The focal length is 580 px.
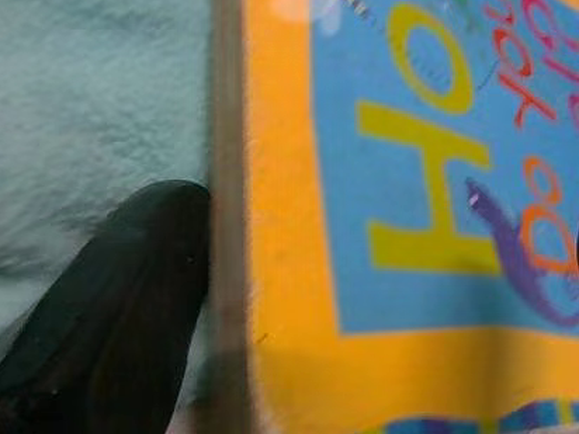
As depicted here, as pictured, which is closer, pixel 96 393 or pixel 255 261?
pixel 96 393

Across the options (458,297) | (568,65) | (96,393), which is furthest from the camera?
(568,65)

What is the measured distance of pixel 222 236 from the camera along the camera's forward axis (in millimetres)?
95

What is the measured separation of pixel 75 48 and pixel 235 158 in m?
0.030

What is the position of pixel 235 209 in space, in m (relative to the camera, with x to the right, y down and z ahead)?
(-0.008, -0.001, 0.092)

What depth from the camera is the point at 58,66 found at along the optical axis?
9.1 centimetres

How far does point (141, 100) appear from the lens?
97 mm

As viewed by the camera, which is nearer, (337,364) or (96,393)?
(96,393)

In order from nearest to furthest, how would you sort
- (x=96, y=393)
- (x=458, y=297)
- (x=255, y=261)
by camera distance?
1. (x=96, y=393)
2. (x=255, y=261)
3. (x=458, y=297)

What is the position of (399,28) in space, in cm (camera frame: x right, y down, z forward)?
(2.4, -4.1, 12.1)

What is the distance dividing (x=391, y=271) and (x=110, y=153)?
5.0cm

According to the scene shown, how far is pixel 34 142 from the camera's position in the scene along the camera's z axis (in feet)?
0.284

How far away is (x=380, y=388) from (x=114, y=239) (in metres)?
0.046

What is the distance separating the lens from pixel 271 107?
0.316 ft

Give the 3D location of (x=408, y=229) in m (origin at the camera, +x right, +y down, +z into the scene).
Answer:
(0.022, 0.002, 0.105)

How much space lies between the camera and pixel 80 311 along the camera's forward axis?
2.62 inches

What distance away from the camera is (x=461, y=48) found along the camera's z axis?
134 mm

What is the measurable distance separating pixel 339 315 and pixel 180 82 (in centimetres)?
4.9

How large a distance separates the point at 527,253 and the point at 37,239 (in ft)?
0.320

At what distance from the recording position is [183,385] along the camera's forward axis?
0.094m

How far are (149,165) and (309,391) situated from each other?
44 millimetres

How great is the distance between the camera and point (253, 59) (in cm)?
9.7

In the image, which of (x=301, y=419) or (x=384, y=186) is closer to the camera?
(x=301, y=419)
